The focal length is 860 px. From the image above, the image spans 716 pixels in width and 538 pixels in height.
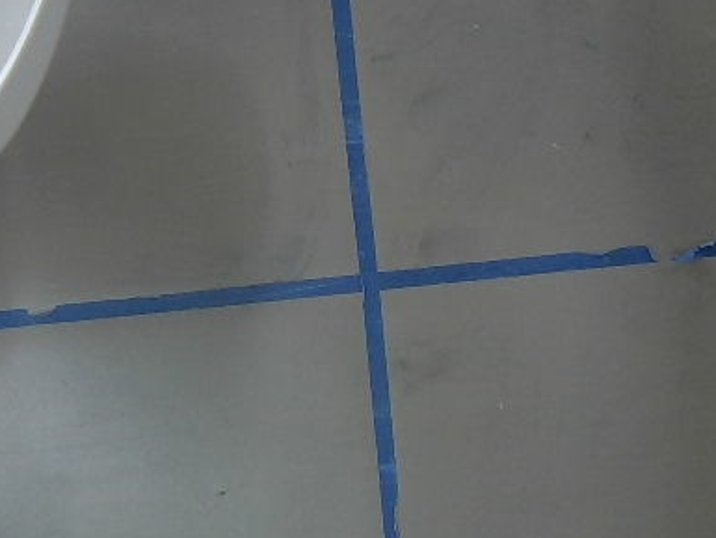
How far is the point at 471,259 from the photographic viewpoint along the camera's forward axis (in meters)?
0.469

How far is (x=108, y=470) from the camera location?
1.558 feet

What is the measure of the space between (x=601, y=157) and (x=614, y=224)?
3.7 cm

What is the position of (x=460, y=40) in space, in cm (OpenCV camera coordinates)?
(5.4, -12.2, 46.0)

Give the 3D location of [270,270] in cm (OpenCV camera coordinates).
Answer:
(-4.8, 0.1, 46.8)

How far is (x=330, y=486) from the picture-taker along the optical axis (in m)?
0.477

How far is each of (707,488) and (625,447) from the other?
0.051m

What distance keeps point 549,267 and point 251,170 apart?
0.556 ft

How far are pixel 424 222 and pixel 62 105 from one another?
0.677ft

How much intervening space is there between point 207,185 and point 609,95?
22.1 centimetres

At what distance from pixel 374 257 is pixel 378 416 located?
0.286 feet

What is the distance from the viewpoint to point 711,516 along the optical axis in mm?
479

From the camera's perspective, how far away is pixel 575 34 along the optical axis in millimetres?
461

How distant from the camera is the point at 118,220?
46.5cm

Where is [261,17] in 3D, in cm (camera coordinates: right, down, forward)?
(-5.2, -13.4, 45.8)

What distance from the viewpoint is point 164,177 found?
0.464 metres

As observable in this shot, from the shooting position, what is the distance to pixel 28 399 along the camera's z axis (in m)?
0.472

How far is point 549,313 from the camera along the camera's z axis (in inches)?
18.54
